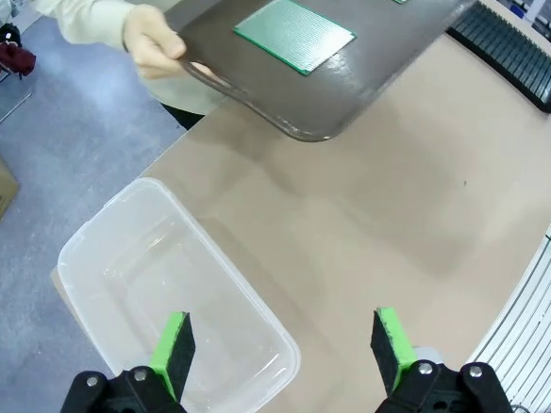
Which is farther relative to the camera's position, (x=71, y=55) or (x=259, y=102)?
(x=71, y=55)

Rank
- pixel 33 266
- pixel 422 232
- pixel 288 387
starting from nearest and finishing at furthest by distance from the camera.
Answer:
1. pixel 288 387
2. pixel 422 232
3. pixel 33 266

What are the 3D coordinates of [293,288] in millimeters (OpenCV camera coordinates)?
(26, 117, 480)

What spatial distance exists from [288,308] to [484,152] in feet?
1.423

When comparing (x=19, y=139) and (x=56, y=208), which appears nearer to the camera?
(x=56, y=208)

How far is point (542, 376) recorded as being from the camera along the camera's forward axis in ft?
1.670

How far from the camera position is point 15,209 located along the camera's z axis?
151.0 centimetres

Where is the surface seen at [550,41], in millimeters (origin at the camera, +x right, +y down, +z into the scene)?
(1916, -1177, 1604)

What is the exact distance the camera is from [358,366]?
1.444 feet

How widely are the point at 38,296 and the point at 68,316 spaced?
22.2cm

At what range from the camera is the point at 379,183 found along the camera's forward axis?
1.703 feet

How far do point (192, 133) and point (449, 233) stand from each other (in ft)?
1.502

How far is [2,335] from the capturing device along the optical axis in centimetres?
130.0

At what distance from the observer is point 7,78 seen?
1840 mm

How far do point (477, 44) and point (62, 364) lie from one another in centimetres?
192.6

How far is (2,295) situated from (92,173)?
2.839ft

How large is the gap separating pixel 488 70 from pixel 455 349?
553mm

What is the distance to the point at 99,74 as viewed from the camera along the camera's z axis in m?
1.748

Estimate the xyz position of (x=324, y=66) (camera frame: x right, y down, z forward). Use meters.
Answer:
(0.048, -0.140, 0.318)

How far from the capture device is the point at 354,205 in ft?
1.679

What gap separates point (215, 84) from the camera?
0.326 meters

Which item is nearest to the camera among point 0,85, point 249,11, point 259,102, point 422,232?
point 259,102

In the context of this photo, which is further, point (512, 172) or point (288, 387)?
point (512, 172)
